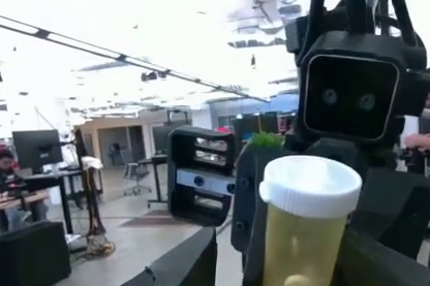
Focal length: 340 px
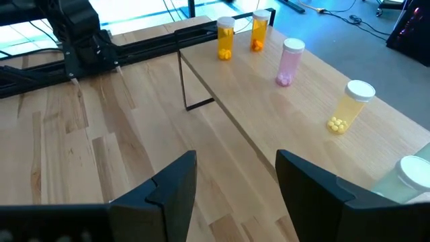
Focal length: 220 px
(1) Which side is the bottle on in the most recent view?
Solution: Right.
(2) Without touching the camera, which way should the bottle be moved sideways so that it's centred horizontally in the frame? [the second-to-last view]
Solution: Left.
